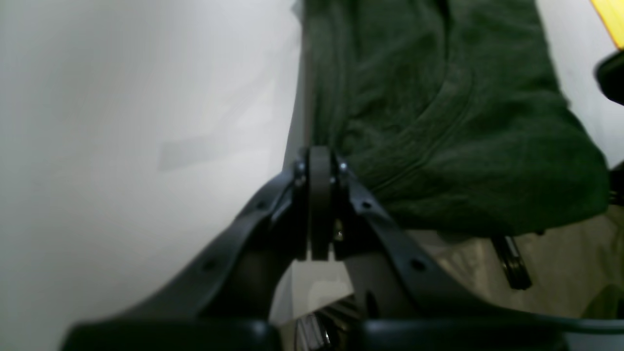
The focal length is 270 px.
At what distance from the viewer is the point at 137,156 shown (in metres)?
0.129

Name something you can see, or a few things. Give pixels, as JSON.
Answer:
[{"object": "t-shirt", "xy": [438, 122]}]

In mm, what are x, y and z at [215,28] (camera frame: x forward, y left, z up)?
(162, 62, 92)

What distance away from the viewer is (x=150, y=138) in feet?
0.438

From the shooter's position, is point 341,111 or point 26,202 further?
point 341,111

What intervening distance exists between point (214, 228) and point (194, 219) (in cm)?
1.1

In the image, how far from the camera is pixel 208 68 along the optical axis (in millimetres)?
153

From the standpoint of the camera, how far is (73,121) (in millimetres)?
124

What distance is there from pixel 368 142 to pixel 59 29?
0.570 feet

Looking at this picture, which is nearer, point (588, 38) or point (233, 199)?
point (233, 199)

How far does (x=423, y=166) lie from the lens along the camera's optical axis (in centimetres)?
16.2

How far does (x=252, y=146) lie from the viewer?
15.1 centimetres

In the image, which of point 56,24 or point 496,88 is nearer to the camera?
point 56,24

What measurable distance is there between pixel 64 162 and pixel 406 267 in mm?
150

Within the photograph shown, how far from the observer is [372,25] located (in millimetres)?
196

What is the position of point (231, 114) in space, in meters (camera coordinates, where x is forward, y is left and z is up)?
(0.151, 0.049, 0.036)

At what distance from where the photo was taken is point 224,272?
0.196ft
